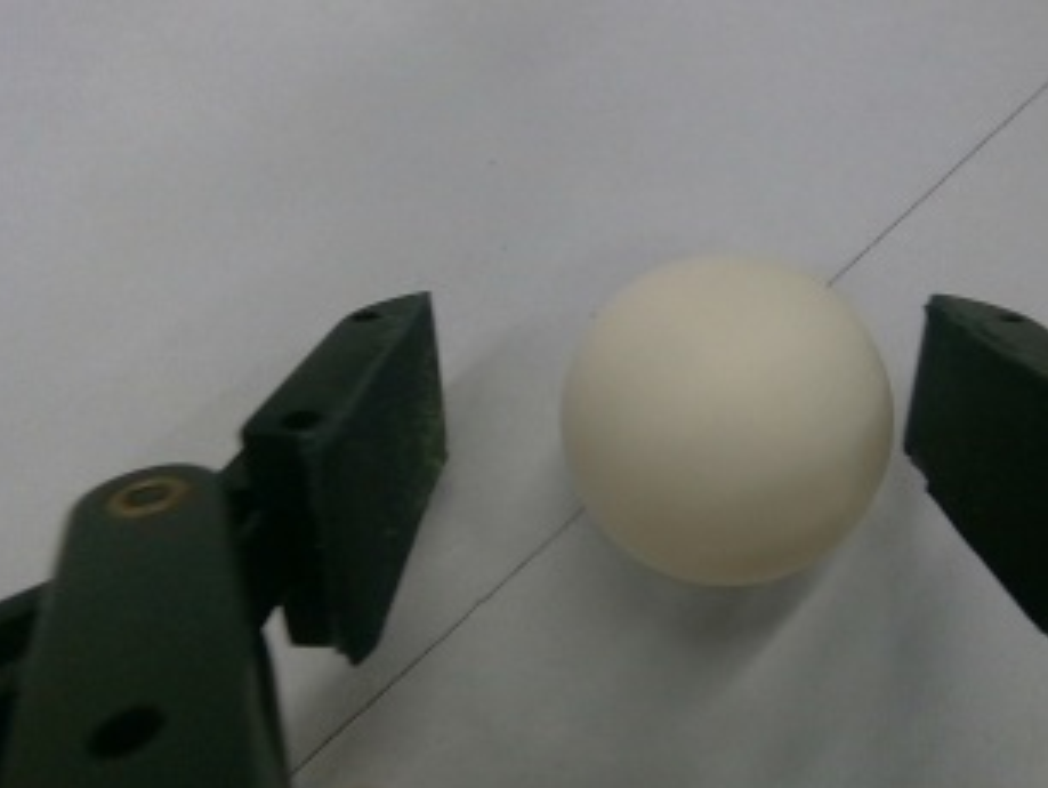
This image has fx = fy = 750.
Question: teleop here, will the white ball fit between the pads at 3 inches open? Yes or no?
Answer: yes

Question: Camera distance of the white ball? A rough figure will do.
Answer: 3 inches

